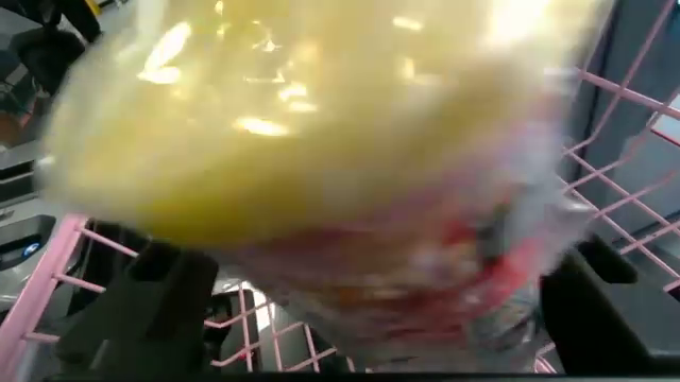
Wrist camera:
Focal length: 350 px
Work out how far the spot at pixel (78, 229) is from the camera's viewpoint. Looks like 172 millimetres.
